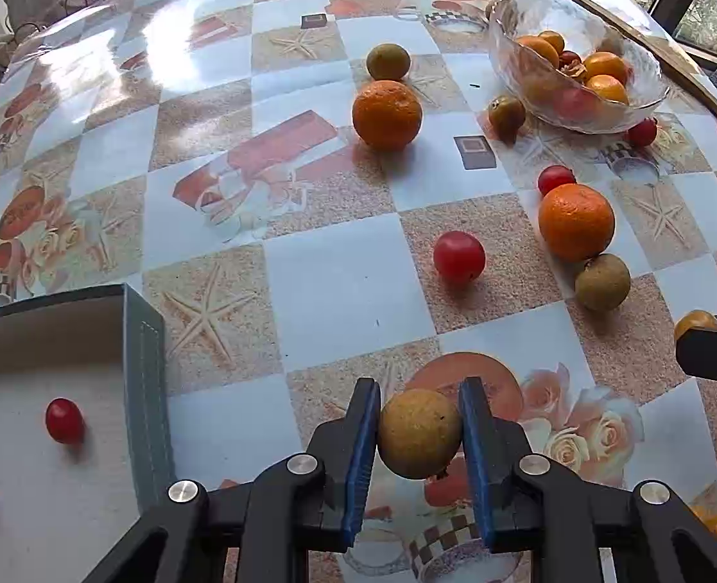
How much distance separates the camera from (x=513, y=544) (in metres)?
0.063

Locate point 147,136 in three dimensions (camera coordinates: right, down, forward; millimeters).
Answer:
(-137, -96, 213)

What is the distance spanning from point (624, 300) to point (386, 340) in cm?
12.5

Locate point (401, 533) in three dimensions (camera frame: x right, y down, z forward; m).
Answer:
(0.014, 0.096, 0.135)

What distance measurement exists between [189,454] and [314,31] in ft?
0.927

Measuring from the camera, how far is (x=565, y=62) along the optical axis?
0.213 m

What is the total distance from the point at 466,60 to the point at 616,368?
222mm

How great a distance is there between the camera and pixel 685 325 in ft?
0.378

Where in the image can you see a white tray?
(31, 491)

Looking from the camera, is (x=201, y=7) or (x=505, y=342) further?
(x=201, y=7)

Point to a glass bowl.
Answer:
(513,61)

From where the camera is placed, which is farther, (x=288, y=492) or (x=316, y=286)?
(x=316, y=286)

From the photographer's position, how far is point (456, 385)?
0.516ft

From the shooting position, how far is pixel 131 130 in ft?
0.708

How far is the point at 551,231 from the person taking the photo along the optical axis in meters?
0.164

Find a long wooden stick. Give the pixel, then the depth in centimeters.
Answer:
[641, 35], 25.5 centimeters

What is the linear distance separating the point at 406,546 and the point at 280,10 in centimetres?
36.8

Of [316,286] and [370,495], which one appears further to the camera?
[316,286]

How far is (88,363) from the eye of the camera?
0.519 feet

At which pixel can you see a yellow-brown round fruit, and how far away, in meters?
(420, 435), 0.101 meters

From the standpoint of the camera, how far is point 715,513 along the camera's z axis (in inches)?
4.76
